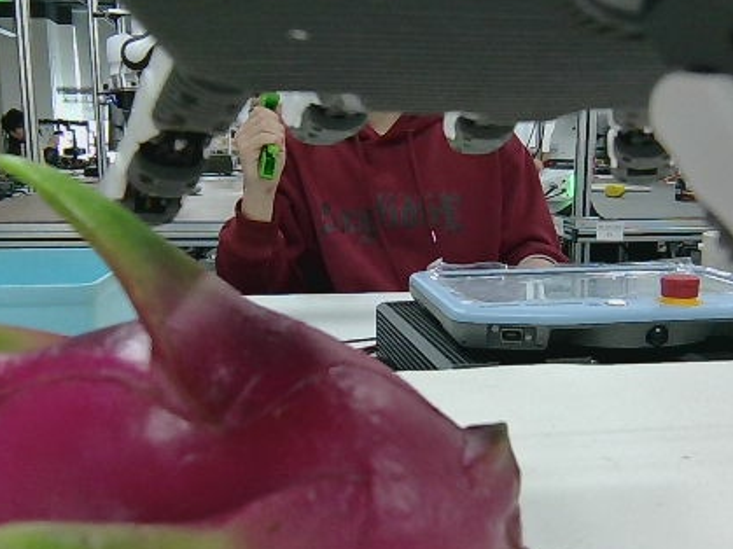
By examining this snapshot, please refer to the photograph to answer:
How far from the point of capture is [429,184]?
135.4 centimetres

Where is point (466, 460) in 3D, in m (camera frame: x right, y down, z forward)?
(0.020, 0.037, 0.158)

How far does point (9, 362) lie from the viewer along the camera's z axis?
164mm

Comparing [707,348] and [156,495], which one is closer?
[156,495]

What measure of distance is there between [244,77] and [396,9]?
2.4 cm

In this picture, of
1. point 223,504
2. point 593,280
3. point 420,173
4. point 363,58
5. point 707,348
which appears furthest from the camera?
point 420,173

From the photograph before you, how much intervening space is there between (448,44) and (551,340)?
0.516 metres

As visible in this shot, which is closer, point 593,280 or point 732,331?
point 732,331

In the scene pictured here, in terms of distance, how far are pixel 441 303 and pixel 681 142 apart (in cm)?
55.2

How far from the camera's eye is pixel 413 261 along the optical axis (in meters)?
1.337

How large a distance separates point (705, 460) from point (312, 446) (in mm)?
264

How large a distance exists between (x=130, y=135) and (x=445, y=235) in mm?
1207

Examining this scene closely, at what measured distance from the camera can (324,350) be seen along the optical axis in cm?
16.2

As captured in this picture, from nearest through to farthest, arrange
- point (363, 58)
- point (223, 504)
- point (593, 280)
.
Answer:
point (363, 58) → point (223, 504) → point (593, 280)

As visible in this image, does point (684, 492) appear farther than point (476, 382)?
No

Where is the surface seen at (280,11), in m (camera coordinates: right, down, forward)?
(-0.009, -0.028, 0.088)

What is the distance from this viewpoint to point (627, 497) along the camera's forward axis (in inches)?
12.24

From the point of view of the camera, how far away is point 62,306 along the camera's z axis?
0.659 metres

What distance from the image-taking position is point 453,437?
16.2 centimetres

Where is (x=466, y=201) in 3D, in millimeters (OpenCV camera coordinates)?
(168, -122, 1358)

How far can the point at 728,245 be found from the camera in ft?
0.272

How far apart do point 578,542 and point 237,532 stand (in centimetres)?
18.6

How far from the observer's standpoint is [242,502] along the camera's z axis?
5.22 inches
